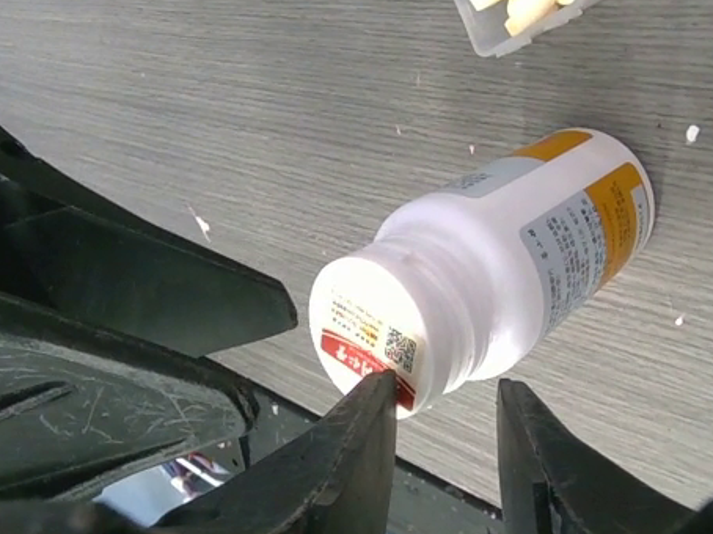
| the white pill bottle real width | 45 mm |
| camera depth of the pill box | 203 mm |
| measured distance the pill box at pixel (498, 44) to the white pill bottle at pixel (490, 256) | 83 mm |
